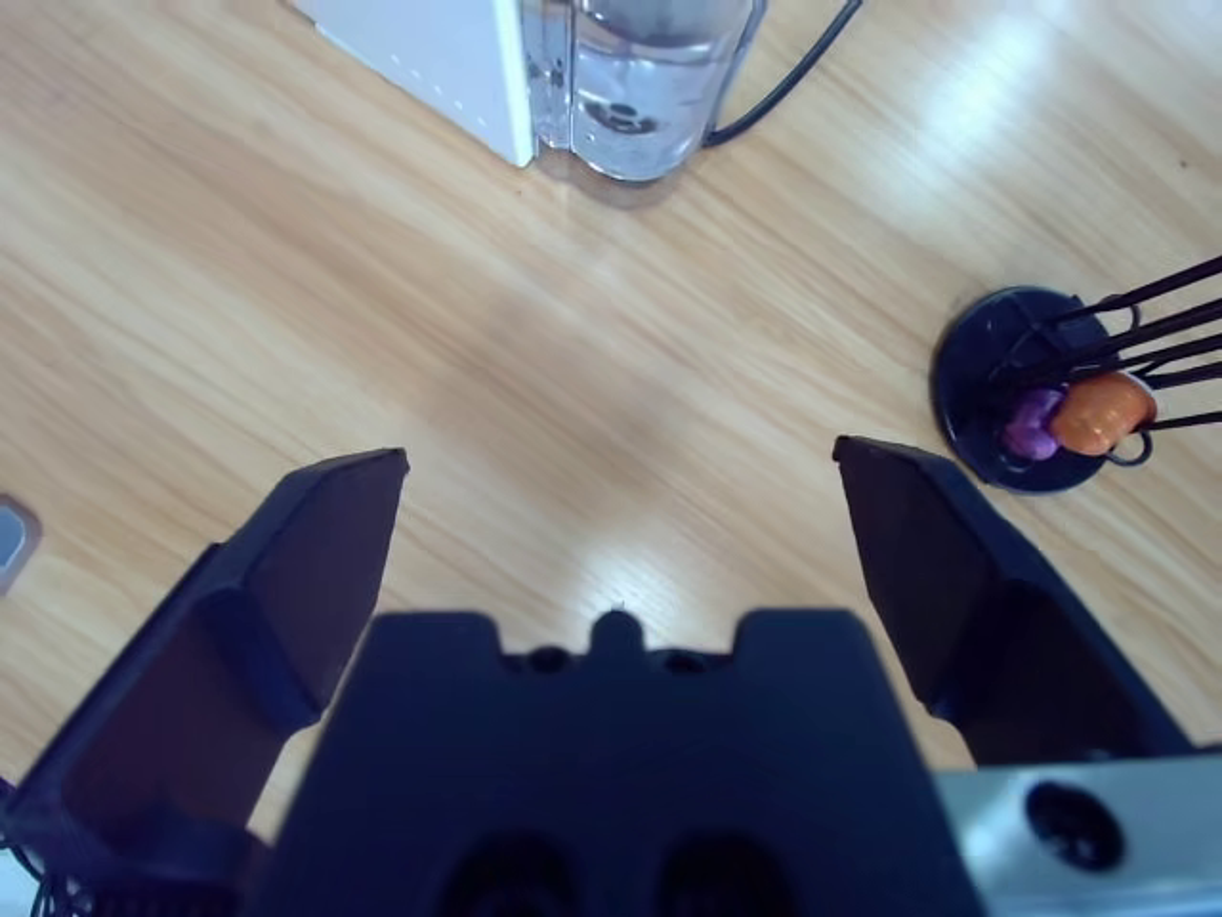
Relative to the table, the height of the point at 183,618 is 209 millimetres.
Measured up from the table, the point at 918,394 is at 0 millimetres.
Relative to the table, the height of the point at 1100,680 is 222 millimetres.
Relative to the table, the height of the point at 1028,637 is 211 millimetres.
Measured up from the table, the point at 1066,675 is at 217 millimetres.
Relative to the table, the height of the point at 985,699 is 203 millimetres.
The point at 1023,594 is 212 millimetres above the table.
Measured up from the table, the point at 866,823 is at 240 millimetres.
